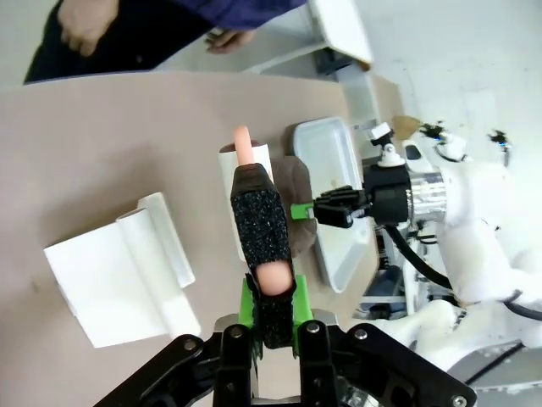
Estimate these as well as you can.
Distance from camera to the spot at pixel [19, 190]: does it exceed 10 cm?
Yes
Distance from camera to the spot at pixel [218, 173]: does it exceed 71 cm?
No
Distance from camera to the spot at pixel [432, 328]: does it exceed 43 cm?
Yes
